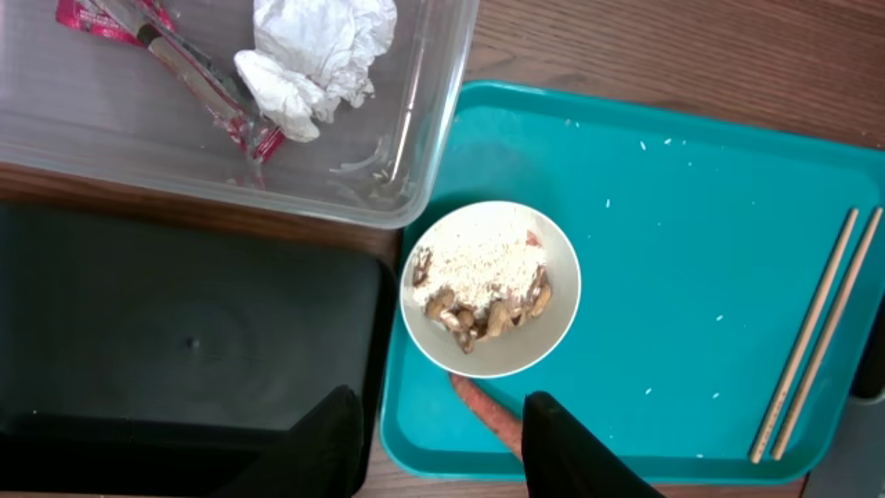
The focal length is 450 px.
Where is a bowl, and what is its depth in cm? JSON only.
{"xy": [508, 353], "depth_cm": 31.7}
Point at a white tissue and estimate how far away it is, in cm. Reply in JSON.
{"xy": [321, 36], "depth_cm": 25.1}
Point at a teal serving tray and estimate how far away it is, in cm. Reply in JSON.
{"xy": [699, 205], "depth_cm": 35.1}
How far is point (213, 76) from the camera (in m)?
0.23
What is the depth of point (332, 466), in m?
0.07
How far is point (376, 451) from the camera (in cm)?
35.7
